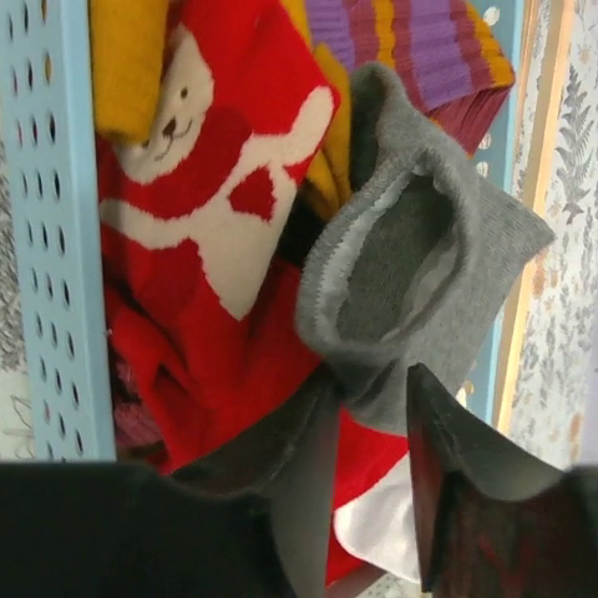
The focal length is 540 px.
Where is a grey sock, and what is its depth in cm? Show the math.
Position in the image: (422, 249)
Endpoints: (301, 335), (472, 164)
Size in the image = √((472 - 301)² + (335 - 164)²) = 242 px
Physical size ≈ 6.5 cm
Distance = focal length × physical size / size in the image = 540 × 6.5 / 242 = 14.5 cm
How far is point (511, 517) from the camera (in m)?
0.04
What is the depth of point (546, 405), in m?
0.60
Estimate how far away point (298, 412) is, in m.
0.10
